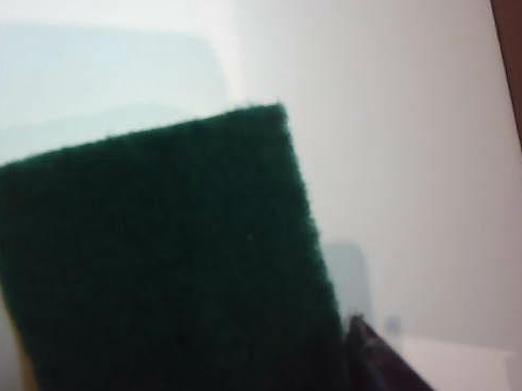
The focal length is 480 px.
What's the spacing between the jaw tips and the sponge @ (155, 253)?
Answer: approximately 1.6 cm
